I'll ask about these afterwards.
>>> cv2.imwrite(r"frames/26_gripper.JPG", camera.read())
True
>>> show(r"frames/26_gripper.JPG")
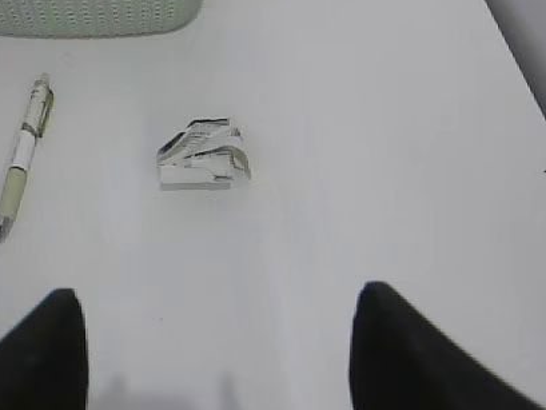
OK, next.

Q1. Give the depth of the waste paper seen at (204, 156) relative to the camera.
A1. 16.9 inches

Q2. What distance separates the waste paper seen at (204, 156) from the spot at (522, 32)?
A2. 11.7 inches

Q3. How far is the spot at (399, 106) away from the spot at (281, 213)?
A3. 5.2 inches

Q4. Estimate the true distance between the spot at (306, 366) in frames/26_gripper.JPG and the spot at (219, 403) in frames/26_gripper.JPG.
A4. 2.0 inches

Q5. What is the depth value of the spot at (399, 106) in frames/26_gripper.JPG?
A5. 18.9 inches

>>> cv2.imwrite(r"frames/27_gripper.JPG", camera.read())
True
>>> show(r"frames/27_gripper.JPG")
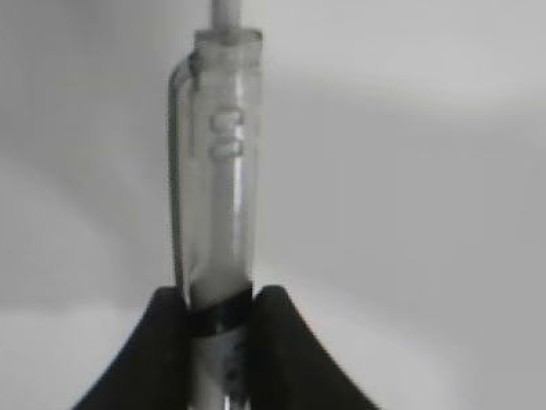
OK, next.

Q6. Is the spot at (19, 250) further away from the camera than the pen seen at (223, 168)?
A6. Yes

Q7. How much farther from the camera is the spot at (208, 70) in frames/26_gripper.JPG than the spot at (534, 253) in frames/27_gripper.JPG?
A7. 13.3 inches

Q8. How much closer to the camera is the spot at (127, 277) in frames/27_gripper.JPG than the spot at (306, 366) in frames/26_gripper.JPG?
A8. 8.3 inches

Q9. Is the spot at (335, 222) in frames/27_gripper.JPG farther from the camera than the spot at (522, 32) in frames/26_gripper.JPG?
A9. No

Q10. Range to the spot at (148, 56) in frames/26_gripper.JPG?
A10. 19.4 inches

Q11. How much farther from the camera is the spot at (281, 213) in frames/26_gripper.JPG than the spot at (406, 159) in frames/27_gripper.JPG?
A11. 10.8 inches

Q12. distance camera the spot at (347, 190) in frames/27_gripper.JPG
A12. 5.5 inches

